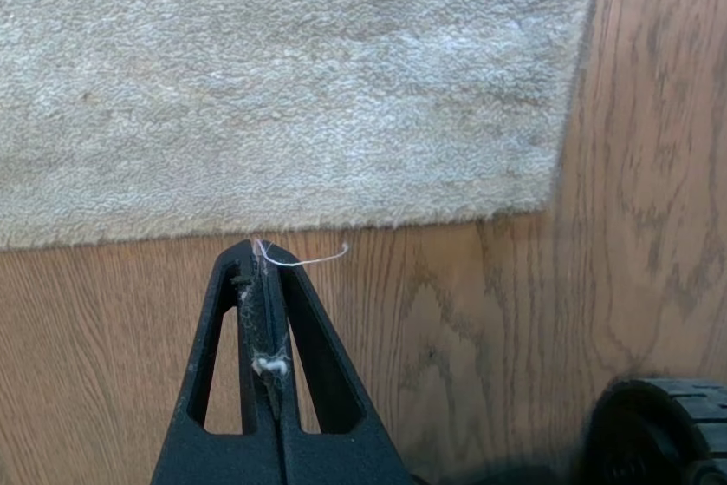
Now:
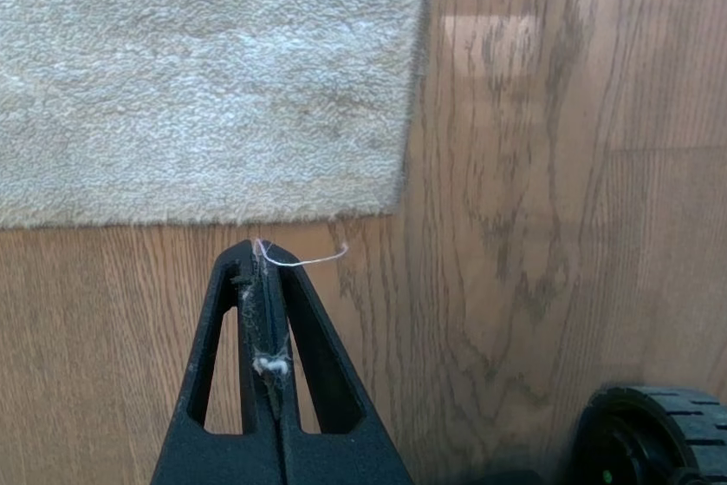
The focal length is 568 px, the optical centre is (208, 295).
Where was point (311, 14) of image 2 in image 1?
[479, 12]
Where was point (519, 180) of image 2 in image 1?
[677, 171]
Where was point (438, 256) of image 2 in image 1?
[588, 251]
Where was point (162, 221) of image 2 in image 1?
[314, 226]
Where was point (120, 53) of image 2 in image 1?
[279, 59]
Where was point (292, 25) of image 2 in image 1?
[458, 24]
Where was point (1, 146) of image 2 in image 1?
[151, 156]
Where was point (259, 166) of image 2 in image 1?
[419, 167]
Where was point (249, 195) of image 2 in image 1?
[408, 197]
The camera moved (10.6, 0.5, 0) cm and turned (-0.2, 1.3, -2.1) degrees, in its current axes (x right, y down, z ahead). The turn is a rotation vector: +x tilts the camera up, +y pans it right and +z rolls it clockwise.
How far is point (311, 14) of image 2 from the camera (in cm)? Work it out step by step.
Same point in image 1: (479, 12)
Lens distortion: small
With the camera's turn undone = (479, 12) rotated by (0.2, -1.3, 2.1) degrees = (474, 22)
Parallax in x = 474 - 311 = 163 px
Pixels from centre = 474 - 208 = 266 px
Depth = (focal length × move right - pixels from centre × move ahead) / parallax = (568 × 10.6 - 266 × 0) / 163 = (6020.8 - 0) / 163 = 6020.8 / 163 = 36.9 cm
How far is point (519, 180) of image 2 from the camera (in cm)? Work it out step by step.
Same point in image 1: (677, 171)
Lens distortion: small
With the camera's turn undone = (677, 171) rotated by (0.2, -1.3, 2.1) degrees = (660, 188)
Parallax in x = 660 - 519 = 141 px
Pixels from centre = 660 - 208 = 452 px
Depth = (focal length × move right - pixels from centre × move ahead) / parallax = (568 × 10.6 - 452 × 0) / 141 = (6020.8 - 0) / 141 = 6020.8 / 141 = 42.7 cm
